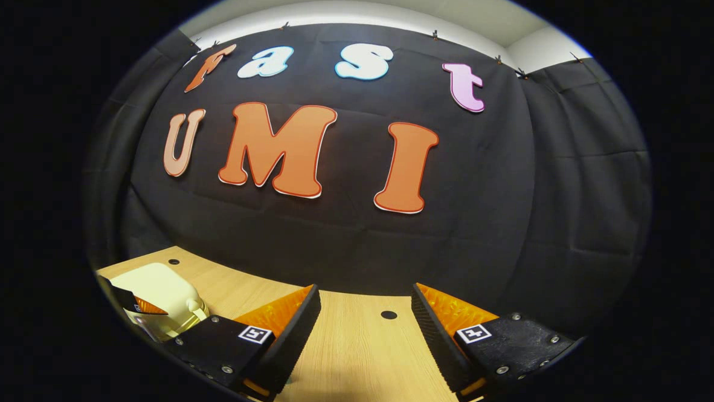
Prompt: Depth check: which is nearer the camera, the surface at 418,250 or the surface at 417,344?
Response: the surface at 417,344

Prompt: distance the surface at 417,344 and the surface at 336,302
Response: approximately 30.0 cm

Prompt: Determine whether the surface at 388,234 is located at a distance greater than 120 cm from the camera. Yes or no?
Response: no

Prompt: how far the surface at 223,114 from the surface at 230,208
Response: approximately 35.5 cm

Prompt: What distance is there between the surface at 418,250 and the surface at 388,234?
Response: approximately 12.0 cm

Prompt: Distance from camera to the surface at 373,74: does it exceed 30 cm? Yes or no?
Response: yes

